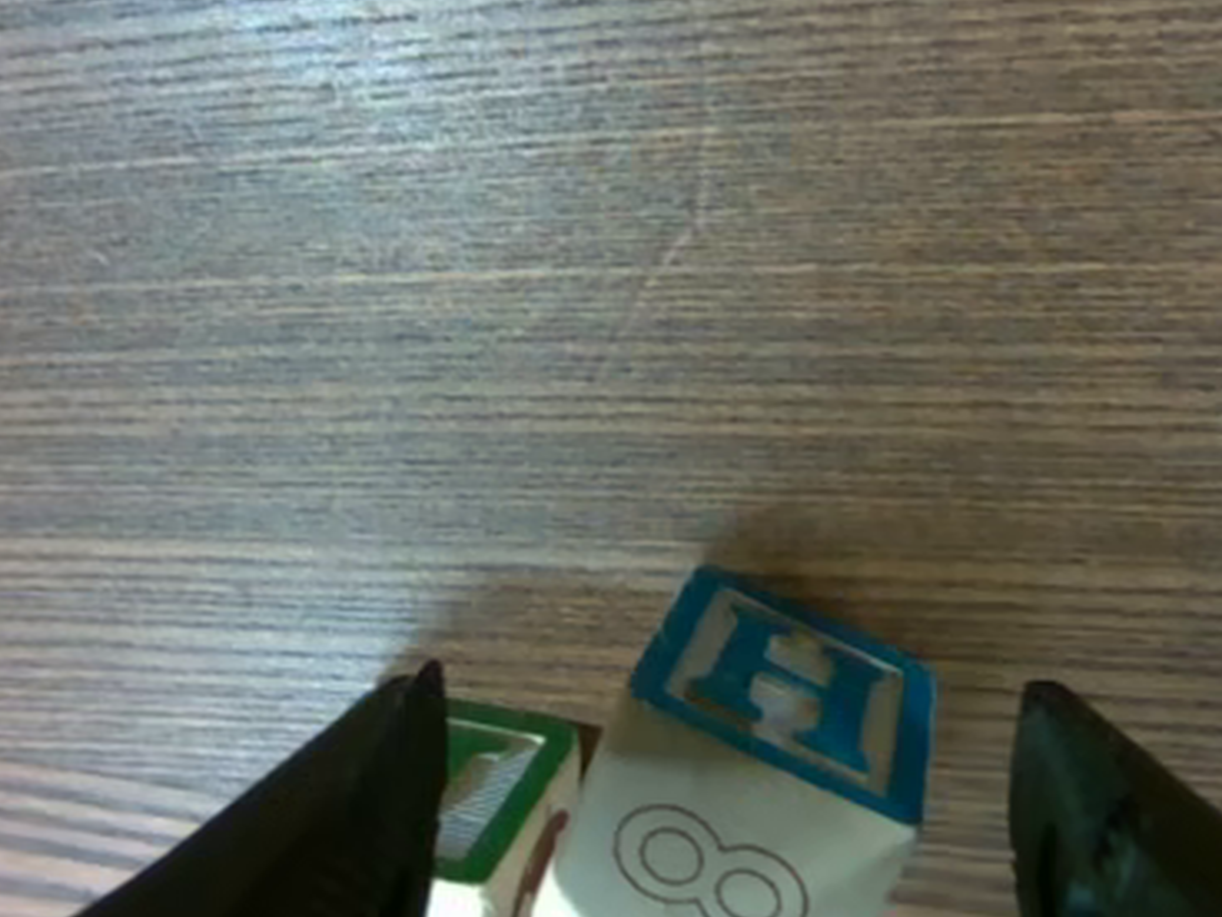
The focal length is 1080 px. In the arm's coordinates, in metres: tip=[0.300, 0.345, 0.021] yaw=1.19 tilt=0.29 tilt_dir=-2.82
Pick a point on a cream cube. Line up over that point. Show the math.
Cream cube: at (748, 815)
Going straight down, the gripper lands at: (741, 684)
Error right in the image ≈ 0.001 m
Error up in the image ≈ -0.009 m
Image right, in the arm's axes = (cos(yaw), sin(yaw)) = (cos(1.19), sin(1.19)) = (0.372, 0.928)
Image up, in the arm's axes = (-sin(yaw), cos(yaw)) = (-0.928, 0.372)
Move = error right × image right + error up × image up = 0.001 × (0.372, 0.928) + (-0.009) × (-0.928, 0.372) = (0.009, -0.002) m
Target = tip + move = (0.300, 0.345) + (0.009, -0.002) = (0.309, 0.343) m
Distance to move = √(0.009² + (-0.002)²) = 0.009 m
Lined up to begin with (within 0.02 m)? 0.009 < 0.02, so yes
